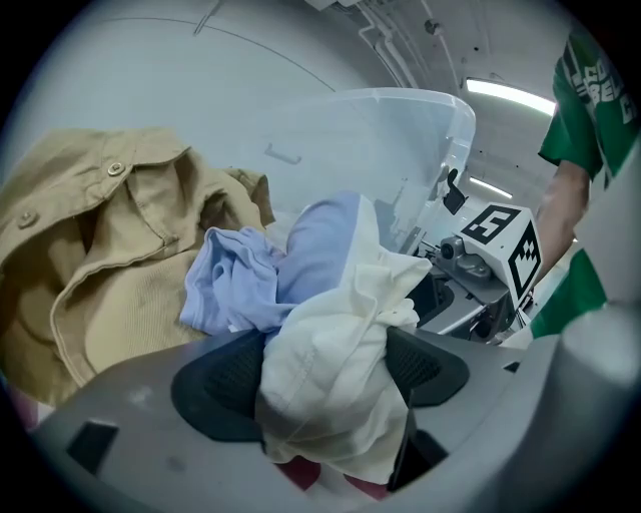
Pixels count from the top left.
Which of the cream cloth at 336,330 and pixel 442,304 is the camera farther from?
pixel 442,304

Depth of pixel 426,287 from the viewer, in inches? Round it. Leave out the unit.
6

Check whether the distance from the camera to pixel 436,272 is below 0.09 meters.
nope

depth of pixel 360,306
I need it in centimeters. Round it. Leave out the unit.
8

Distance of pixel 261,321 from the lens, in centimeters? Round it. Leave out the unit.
8

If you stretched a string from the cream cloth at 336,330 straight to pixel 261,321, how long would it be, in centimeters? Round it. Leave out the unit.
4

